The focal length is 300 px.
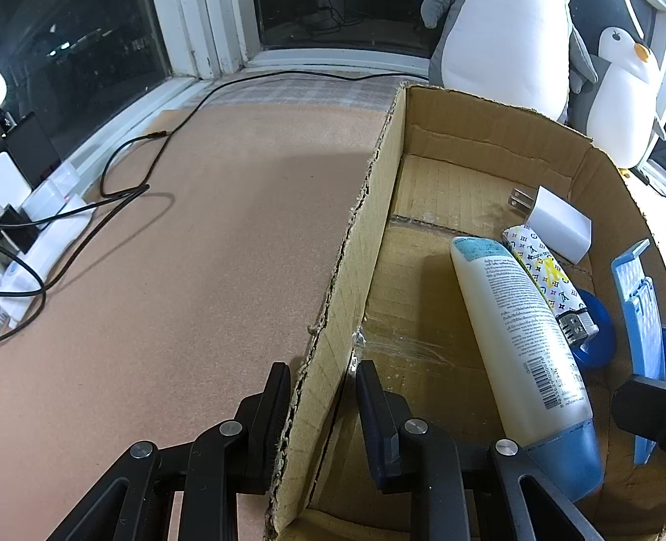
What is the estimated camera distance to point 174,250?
0.583 feet

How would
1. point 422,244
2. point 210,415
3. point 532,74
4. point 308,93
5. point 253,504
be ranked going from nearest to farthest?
point 253,504, point 210,415, point 422,244, point 532,74, point 308,93

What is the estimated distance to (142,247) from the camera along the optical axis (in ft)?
0.59

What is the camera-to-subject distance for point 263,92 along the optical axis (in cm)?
33.2

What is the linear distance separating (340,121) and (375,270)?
177 millimetres

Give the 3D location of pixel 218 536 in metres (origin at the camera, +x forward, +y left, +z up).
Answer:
(0.039, 0.022, -0.052)

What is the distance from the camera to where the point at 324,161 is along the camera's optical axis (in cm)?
22.4

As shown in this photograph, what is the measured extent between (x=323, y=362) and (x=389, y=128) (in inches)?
4.82

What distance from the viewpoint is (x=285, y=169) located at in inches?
8.63

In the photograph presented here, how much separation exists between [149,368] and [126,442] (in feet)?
0.14

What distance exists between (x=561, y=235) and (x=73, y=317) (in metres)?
0.33

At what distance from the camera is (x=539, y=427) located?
0.08m

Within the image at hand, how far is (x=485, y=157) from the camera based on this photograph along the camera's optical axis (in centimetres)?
20.4

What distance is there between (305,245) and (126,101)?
1.236ft

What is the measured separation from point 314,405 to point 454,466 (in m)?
0.04

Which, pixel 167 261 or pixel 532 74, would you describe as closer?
pixel 167 261

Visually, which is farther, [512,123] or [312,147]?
[312,147]

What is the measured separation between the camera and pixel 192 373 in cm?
13.1

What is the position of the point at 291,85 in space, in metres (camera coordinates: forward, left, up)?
(0.342, 0.052, 0.245)

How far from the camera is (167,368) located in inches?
5.22

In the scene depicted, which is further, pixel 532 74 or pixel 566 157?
pixel 532 74

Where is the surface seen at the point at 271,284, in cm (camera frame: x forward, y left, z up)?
(16.0, 3.3, -0.7)

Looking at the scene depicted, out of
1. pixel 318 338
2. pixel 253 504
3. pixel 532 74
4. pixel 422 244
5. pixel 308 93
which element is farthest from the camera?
pixel 308 93
